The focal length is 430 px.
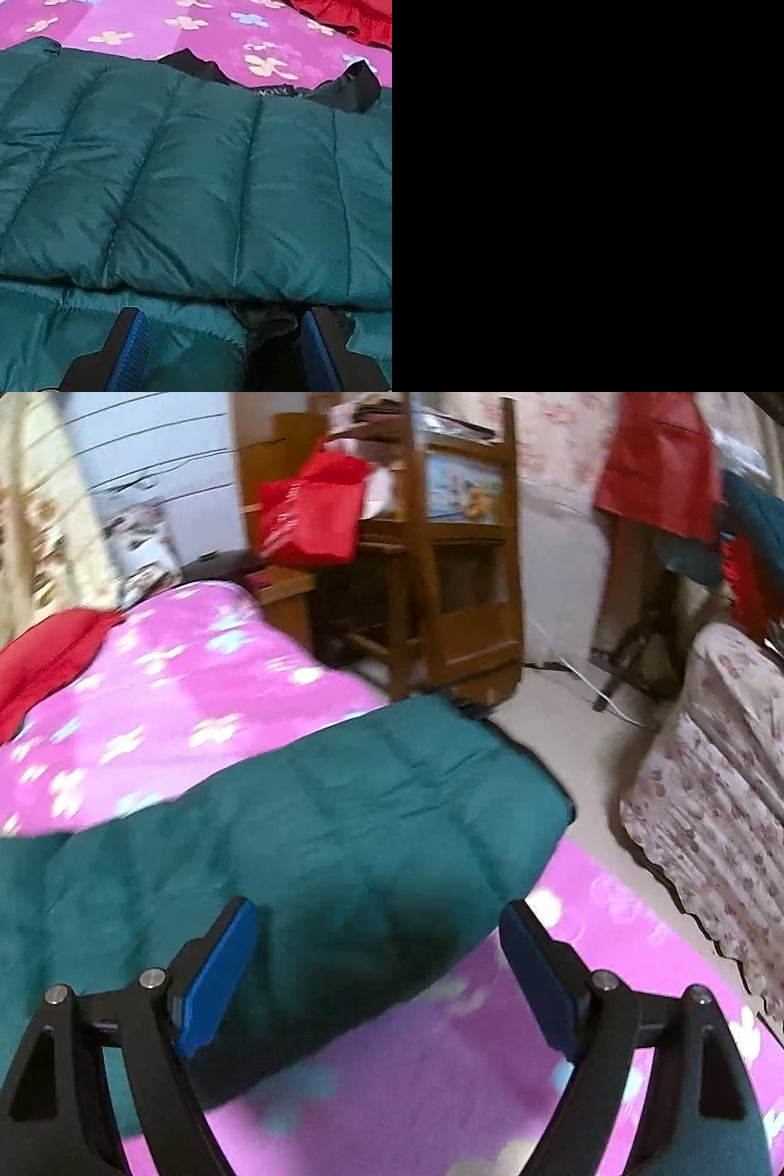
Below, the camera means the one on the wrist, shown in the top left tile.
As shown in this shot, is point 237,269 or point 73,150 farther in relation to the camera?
point 73,150

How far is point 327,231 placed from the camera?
179 millimetres

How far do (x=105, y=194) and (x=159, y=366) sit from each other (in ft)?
0.254

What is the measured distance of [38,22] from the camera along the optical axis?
434 millimetres

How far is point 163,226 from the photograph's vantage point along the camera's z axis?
0.175 metres

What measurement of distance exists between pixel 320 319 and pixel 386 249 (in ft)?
0.292

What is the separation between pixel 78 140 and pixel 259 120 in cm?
9.9

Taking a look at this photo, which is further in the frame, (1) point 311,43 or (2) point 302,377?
(1) point 311,43

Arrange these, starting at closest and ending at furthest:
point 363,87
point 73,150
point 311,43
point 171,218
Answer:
point 171,218, point 73,150, point 363,87, point 311,43

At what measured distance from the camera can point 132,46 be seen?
15.69 inches

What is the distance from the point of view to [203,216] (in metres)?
0.179

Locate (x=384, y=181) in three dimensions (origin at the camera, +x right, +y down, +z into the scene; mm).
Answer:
(103, -9, 219)

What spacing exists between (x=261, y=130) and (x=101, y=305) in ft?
0.401

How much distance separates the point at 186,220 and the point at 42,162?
82 mm

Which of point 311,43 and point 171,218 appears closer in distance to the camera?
point 171,218

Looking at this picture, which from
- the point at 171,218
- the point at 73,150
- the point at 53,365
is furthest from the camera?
the point at 73,150

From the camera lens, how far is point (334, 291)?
0.542 ft

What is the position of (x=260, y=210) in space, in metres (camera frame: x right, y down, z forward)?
(0.028, 0.006, 0.182)

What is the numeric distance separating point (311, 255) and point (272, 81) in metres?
0.237

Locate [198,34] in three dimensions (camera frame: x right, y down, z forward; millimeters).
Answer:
(1, -170, 427)

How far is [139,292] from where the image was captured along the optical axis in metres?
0.178

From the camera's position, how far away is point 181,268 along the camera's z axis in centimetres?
16.6

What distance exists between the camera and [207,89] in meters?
0.255
